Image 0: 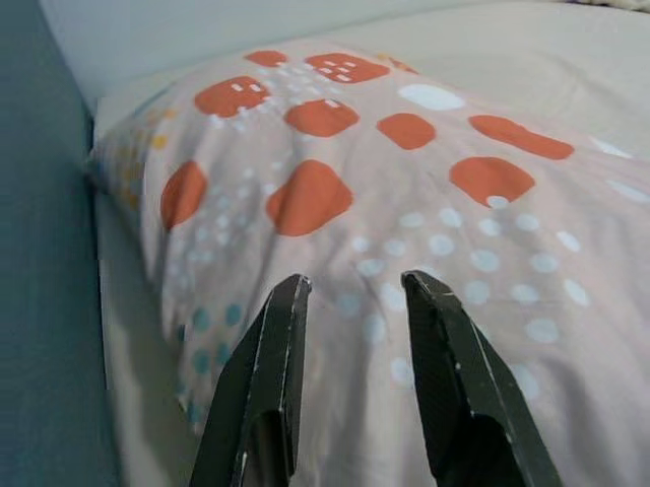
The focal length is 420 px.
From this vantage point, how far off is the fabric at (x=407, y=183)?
Approx. 23.9cm.

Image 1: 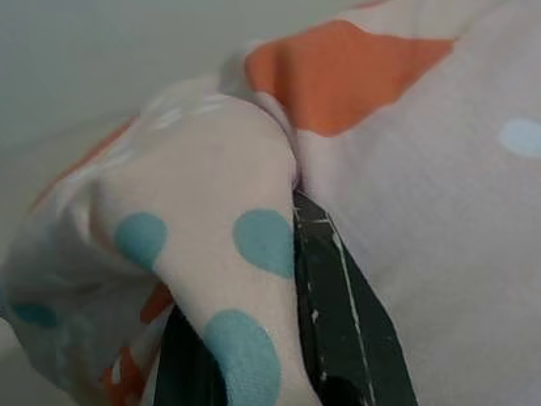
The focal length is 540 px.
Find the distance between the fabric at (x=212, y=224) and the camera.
Approx. 7.8cm.

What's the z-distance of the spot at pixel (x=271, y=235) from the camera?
Approx. 7.9cm.

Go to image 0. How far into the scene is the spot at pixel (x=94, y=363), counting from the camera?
Approx. 30.6cm.

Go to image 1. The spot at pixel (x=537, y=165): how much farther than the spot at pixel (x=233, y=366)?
Approx. 3.4cm.

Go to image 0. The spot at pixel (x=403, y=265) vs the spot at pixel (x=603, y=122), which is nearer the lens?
The spot at pixel (x=403, y=265).

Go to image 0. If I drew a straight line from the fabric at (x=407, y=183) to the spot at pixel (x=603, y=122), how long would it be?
Approx. 42.5cm.

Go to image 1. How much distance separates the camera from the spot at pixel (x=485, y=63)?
Approx. 11.9cm.

